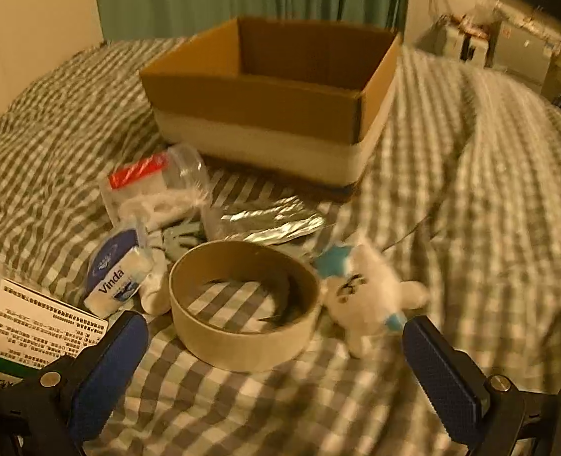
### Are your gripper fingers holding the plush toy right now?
No, the gripper is open and the plush toy is resting on the cloth.

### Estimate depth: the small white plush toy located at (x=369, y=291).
159 mm.

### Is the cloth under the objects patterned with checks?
Yes, the cloth has a checked pattern.

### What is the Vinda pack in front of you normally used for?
It holds tissues for wiping hands, faces or small spills.

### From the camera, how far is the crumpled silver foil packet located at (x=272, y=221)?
Roughly 234 mm.

